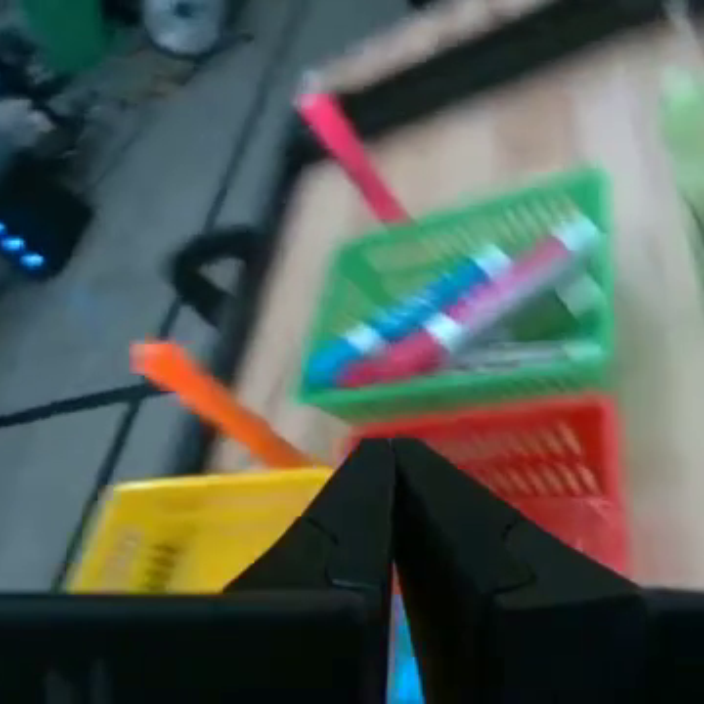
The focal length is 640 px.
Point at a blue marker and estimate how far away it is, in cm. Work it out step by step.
Position in the image: (399, 319)
Edge pixels: (305, 380), (501, 251)
Size in the image = √((501 − 305)² + (380 − 251)²) = 235 px
Real size ≈ 11.9 cm
Depth = focal length × real size ÷ size in the image = 640 × 11.9 ÷ 235 = 32.4 cm
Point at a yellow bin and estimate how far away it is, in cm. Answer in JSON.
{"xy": [182, 534], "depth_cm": 36.3}
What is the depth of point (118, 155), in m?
3.897
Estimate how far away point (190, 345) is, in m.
2.178
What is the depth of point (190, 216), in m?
2.789
